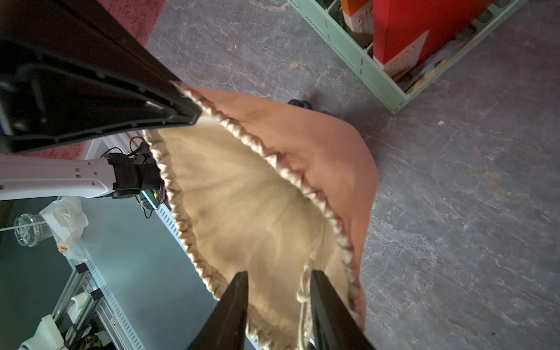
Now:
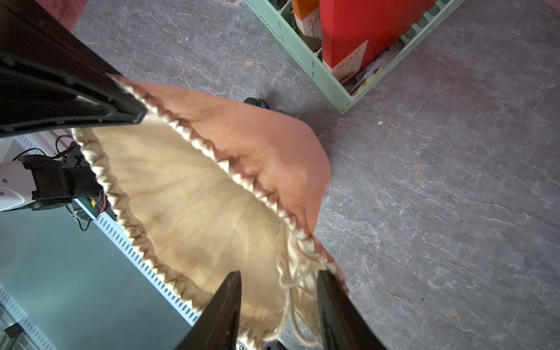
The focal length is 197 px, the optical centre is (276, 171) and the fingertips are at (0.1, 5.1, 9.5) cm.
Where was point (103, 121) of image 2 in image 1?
[166, 123]
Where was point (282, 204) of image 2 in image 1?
[330, 203]
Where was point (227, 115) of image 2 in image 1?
[272, 117]
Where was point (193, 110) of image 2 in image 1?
[241, 113]
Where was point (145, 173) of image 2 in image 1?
[201, 171]
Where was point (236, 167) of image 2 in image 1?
[283, 162]
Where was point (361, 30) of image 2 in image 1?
[422, 19]
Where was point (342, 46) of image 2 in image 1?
[397, 39]
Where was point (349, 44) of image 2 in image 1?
[405, 36]
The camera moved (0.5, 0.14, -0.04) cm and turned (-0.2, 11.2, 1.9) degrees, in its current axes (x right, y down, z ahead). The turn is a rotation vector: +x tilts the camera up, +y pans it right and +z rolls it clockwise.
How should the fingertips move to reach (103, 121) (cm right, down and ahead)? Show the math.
In image 1: (166, 123)
Lens distortion: small
Corrected for the turn = (166, 123) rotated by (0.2, -11.2, -1.9) degrees = (106, 120)
Disparity in x = 106 - 103 = 3 px, too small to triangulate
Estimated depth ≈ 9.9 cm
Right of the camera ≈ -8.7 cm
Down from the camera ≈ -2.3 cm
Offset = (right, down, depth) - fingertips = (-8.7, -2.3, 9.9) - (0.1, 5.1, 9.5) = (-8.8, -7.4, 0.4) cm
Between the fingers? no
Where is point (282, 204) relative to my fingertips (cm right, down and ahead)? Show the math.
In image 1: (330, 203)
Lens distortion: small
Corrected for the turn = (330, 203) rotated by (0.2, -11.2, -1.9) degrees = (291, 200)
Disparity in x = 291 - 282 = 9 px, too small to triangulate
Estimated depth ≈ 9.6 cm
Right of the camera = (x - centre x) × depth / focal length = (282 - 276) × 9.6 / 197 = 0.3 cm
Down from the camera = (y - centre y) × depth / focal length = (204 - 171) × 9.6 / 197 = 1.6 cm
Offset = (right, down, depth) - fingertips = (0.3, 1.6, 9.6) - (0.1, 5.1, 9.5) = (0.2, -3.5, 0.1) cm
Between the fingers? no
